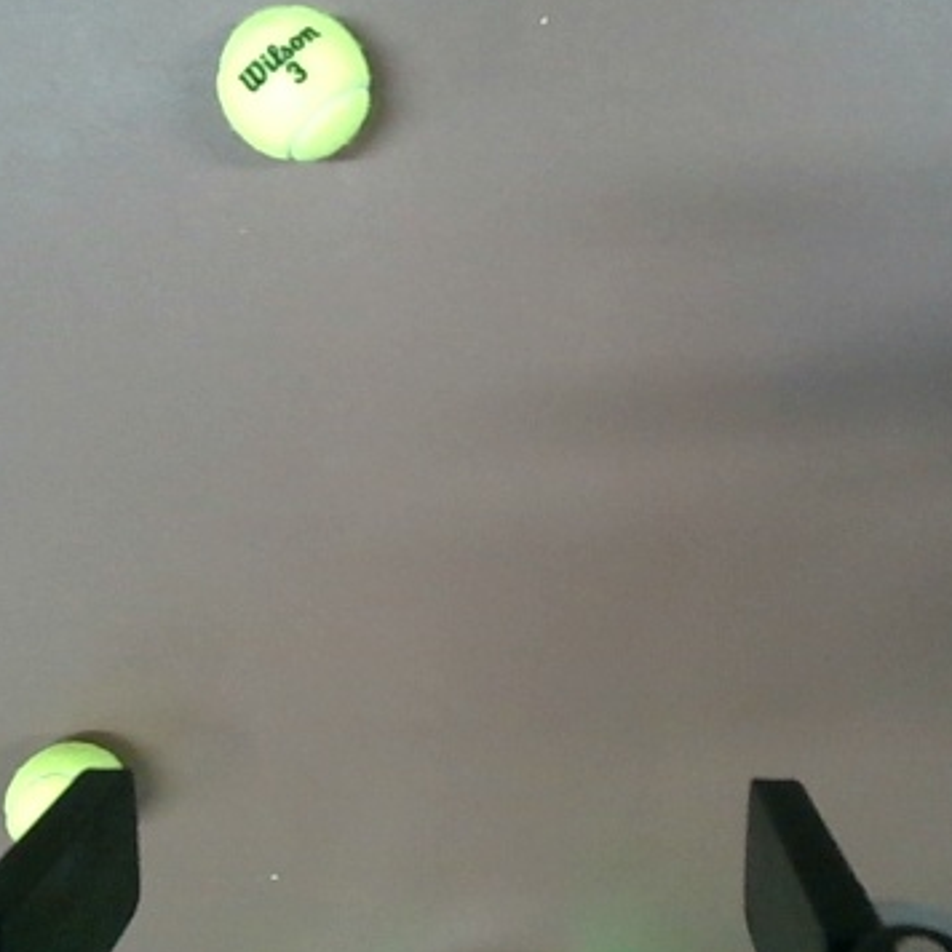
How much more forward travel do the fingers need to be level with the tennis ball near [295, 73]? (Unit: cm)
I'd say 30.6 cm.

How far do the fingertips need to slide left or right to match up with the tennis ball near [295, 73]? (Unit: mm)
Maybe 83 mm left.

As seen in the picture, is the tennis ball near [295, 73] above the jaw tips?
Yes.

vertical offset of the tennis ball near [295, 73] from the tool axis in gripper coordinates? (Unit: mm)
You'd move 198 mm up.

